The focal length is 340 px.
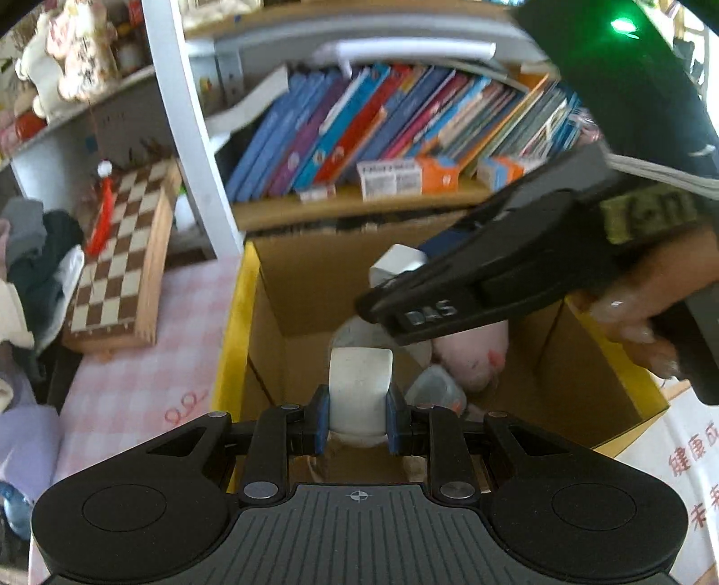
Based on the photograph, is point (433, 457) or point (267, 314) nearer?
point (433, 457)

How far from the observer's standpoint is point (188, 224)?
494 millimetres

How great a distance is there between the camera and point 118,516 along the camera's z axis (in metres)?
0.04

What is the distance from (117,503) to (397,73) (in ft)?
1.72

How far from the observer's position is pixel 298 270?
11.25 inches

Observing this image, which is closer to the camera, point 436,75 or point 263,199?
point 436,75

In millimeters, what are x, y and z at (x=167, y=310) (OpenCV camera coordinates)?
(-257, 0, 396)

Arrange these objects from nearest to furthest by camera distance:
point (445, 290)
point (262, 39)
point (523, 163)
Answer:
point (445, 290) < point (262, 39) < point (523, 163)

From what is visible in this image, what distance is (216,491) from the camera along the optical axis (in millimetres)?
56

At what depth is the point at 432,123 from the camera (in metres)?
0.45

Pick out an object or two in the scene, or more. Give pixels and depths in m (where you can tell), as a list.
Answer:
- small clear container (433, 389)
- printed mat (687, 472)
- wooden chessboard (121, 266): 0.342 m
- white rounded block (359, 386): 0.131 m
- adapter (396, 266)
- pink plush toy (472, 355): 0.246 m

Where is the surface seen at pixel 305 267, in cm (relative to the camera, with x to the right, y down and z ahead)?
(-4.8, -3.7, 28.5)

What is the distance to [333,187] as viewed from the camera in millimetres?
480

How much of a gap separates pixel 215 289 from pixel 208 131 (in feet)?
0.71

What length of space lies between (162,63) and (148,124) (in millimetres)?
369

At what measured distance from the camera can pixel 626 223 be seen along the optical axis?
0.269ft

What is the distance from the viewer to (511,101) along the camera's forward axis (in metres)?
0.42

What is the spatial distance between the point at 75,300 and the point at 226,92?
1.540 feet
